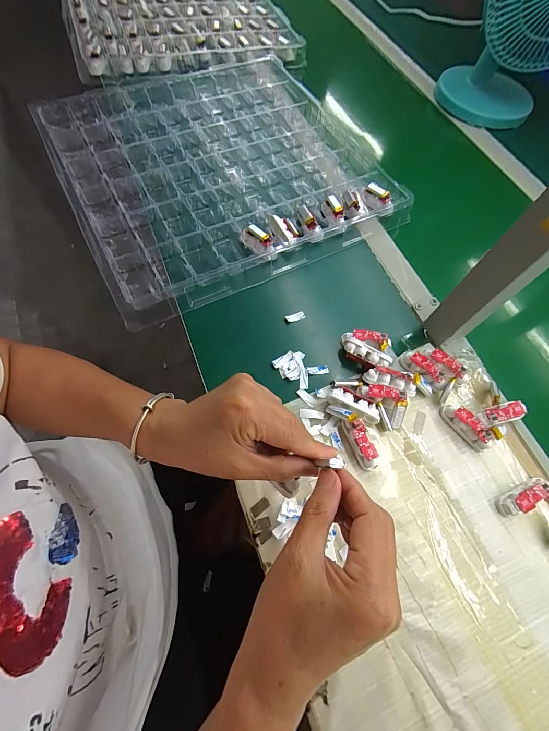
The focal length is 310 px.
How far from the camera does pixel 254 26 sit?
700mm

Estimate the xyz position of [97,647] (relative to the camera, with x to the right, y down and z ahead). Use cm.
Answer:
(-14.9, 23.8, 26.3)

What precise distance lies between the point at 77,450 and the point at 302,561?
13.14 inches

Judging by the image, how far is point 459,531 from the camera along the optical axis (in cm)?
32.0

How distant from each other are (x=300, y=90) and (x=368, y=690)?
851 mm

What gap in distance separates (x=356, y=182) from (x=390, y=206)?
0.072 meters

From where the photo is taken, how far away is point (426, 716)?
0.259 metres

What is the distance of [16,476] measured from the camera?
240mm

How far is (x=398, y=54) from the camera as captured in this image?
2.425 ft

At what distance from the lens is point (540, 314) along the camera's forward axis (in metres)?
0.682

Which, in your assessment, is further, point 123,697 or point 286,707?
point 123,697

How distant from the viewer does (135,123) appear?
0.537 meters

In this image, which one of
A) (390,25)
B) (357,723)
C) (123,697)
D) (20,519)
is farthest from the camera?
(390,25)

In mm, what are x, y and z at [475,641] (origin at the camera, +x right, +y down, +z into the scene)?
(183, 251, 283)

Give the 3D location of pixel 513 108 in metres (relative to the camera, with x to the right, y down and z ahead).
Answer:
(0.491, -0.528, 0.639)

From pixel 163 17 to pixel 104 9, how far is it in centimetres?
13.8

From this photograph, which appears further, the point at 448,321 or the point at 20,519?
the point at 448,321

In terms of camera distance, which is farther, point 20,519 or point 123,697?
point 123,697

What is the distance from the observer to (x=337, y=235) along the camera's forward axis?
0.468m

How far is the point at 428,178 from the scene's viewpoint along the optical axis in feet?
2.613

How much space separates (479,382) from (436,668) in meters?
0.295

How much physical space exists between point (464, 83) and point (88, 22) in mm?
804

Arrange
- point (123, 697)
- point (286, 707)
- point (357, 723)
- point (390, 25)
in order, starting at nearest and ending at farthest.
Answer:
point (286, 707)
point (357, 723)
point (123, 697)
point (390, 25)
